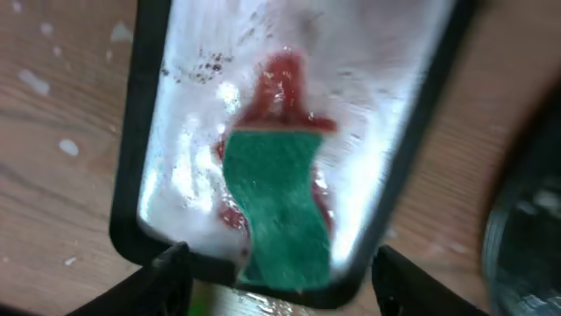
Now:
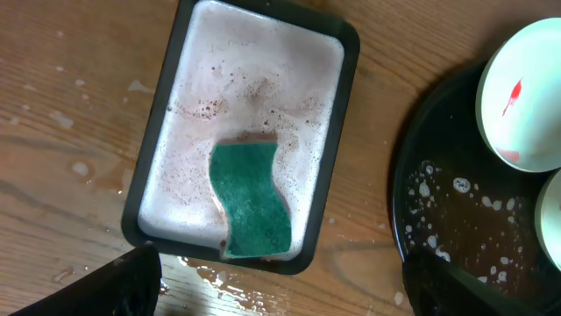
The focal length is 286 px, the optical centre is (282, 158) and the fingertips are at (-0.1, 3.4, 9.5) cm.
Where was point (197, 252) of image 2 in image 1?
[206, 265]
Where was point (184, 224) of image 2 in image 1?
[192, 228]
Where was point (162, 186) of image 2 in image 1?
[162, 179]
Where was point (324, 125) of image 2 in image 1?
[404, 101]
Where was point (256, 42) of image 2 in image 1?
out of view
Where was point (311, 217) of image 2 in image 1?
[364, 235]
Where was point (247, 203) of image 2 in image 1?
[273, 221]
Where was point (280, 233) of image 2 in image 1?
[316, 259]
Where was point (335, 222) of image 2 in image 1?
[397, 236]
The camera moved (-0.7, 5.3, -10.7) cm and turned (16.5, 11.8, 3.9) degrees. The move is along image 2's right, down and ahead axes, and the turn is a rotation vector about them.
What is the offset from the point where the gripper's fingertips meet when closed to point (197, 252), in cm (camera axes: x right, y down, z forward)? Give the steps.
Same point in image 1: (206, 265)
Lens distortion: small
With the camera's turn undone = (206, 265) rotated by (-16.5, -11.8, -3.9) degrees = (129, 399)
Disparity in y = 399 − 252 = 147 px
Pixels from centre = 399 − 158 = 241 px
Depth = (focal length × move down − pixels from centre × move ahead) / disparity = (286 × 5.3 − 241 × (-10.7)) / 147 = (1515.8 − (-2578.7)) / 147 = 4094.5 / 147 = 27.9 cm
Right of the camera = (x − centre x) × depth / focal length = (197 − 282) × 27.9 / 286 = -8.3 cm
Down from the camera = (y − centre y) × depth / focal length = (252 − 158) × 27.9 / 286 = 9.2 cm
From the fingertips = (right, down, depth) − fingertips = (-8.3, 9.2, 27.9) − (-0.1, 3.4, 9.5) = (-8.2, 5.8, 18.4) cm
Between the fingers? no
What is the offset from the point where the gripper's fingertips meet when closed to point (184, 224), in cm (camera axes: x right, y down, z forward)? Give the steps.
Same point in image 1: (192, 228)
Lens distortion: small
With the camera's turn undone = (192, 228) rotated by (-16.5, -11.8, -3.9) degrees = (113, 348)
Disparity in y = 348 − 224 = 124 px
Pixels from centre = 348 − 158 = 190 px
Depth = (focal length × move down − pixels from centre × move ahead) / disparity = (286 × 5.3 − 190 × (-10.7)) / 124 = (1515.8 − (-2033)) / 124 = 3548.8 / 124 = 28.6 cm
Right of the camera = (x − centre x) × depth / focal length = (184 − 282) × 28.6 / 286 = -9.8 cm
Down from the camera = (y − centre y) × depth / focal length = (224 − 158) × 28.6 / 286 = 6.6 cm
From the fingertips = (right, down, depth) − fingertips = (-9.8, 6.6, 28.6) − (-0.1, 3.4, 9.5) = (-9.7, 3.2, 19.1) cm
Between the fingers? no
